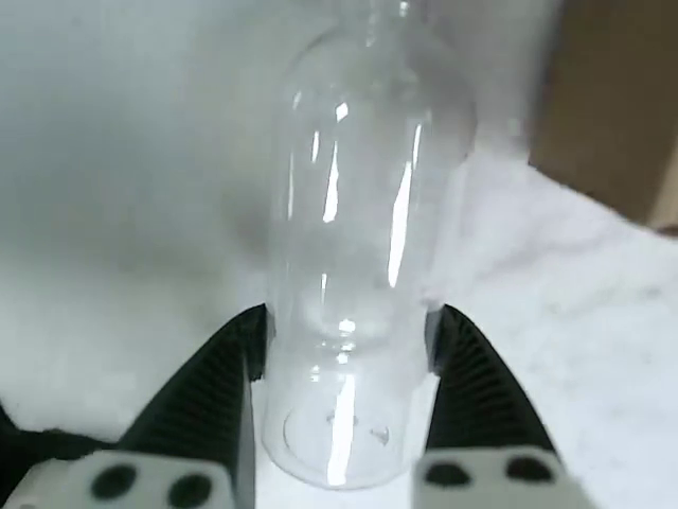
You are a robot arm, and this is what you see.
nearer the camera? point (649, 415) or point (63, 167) Pretty sure it's point (63, 167).
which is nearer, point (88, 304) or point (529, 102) Pretty sure it's point (529, 102).
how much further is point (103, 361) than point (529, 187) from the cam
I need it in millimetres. Point (103, 361) is 21 millimeters farther back.
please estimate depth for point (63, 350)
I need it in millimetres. Around 154 millimeters.
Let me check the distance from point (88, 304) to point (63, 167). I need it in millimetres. The distance is about 43 millimeters.
